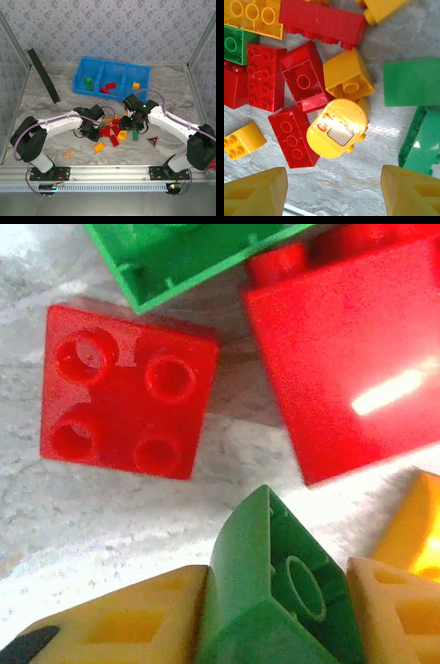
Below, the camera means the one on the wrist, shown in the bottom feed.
Q1. Does the square red brick at [128, 391] stretch wider than 2 inches? Answer in JSON.
A1. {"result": false}

